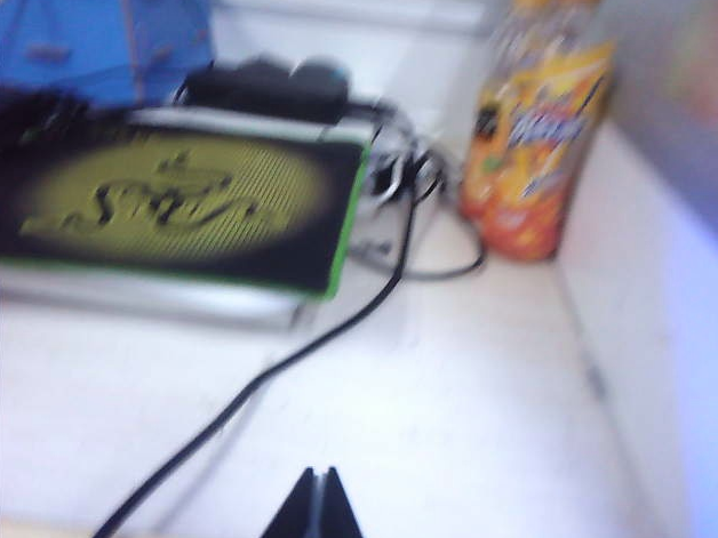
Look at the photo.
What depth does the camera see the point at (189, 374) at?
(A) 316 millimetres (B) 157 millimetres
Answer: (A) 316 millimetres
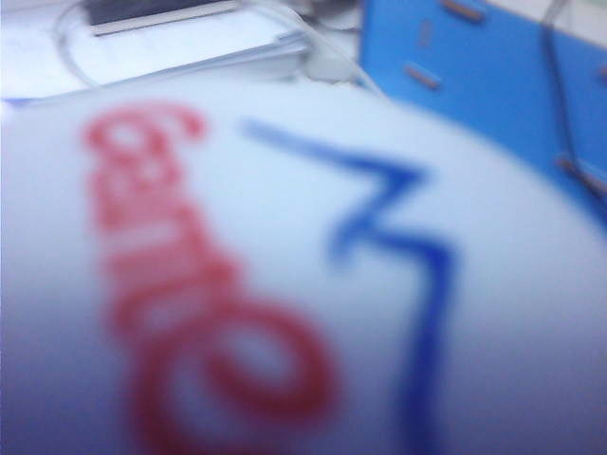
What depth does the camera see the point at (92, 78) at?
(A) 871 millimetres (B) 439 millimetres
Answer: (B) 439 millimetres
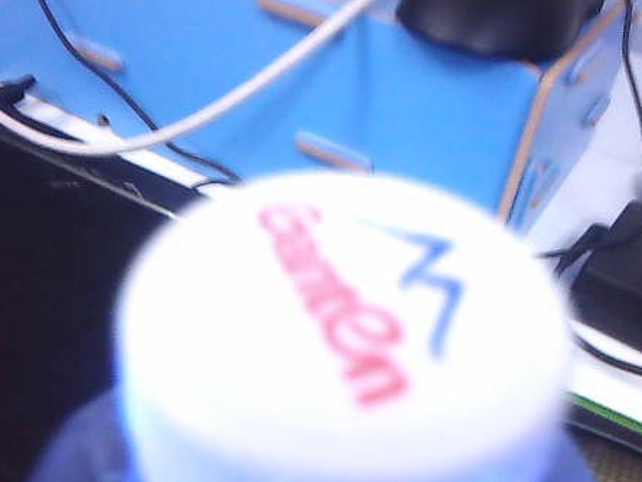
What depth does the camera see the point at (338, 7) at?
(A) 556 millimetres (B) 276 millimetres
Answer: (B) 276 millimetres
